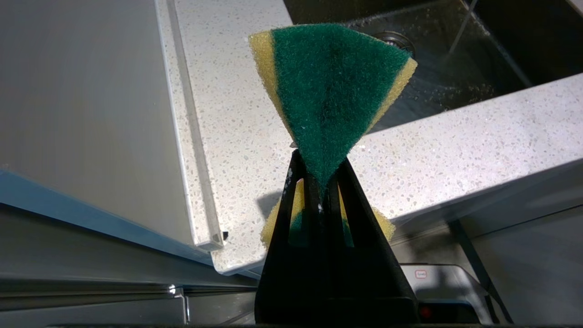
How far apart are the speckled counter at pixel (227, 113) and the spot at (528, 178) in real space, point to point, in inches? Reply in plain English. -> I'd say 13.6 in.
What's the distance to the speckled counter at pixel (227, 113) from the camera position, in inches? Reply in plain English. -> That's 13.5 in.
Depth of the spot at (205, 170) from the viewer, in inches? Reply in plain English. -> Its depth is about 12.2 in.
